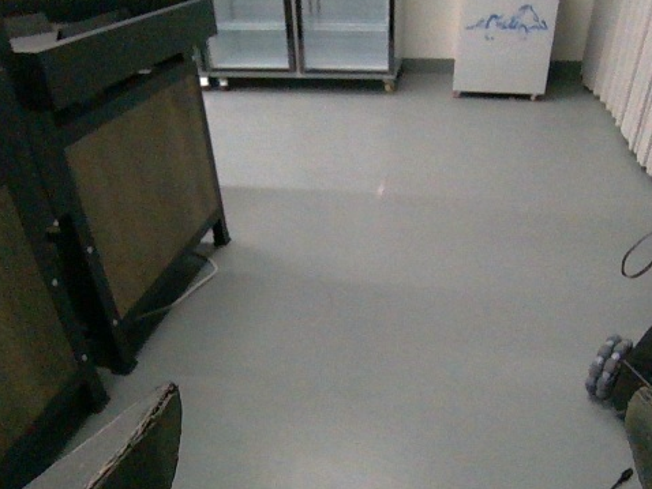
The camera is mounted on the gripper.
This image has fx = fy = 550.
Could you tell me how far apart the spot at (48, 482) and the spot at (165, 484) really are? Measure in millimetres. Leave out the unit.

23

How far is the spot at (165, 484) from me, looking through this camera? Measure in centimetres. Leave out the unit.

9.1

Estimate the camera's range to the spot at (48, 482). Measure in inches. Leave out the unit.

2.9

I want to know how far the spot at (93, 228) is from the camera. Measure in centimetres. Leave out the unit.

117.5

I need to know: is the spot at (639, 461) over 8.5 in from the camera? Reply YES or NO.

NO

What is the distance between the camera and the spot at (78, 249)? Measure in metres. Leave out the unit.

1.128

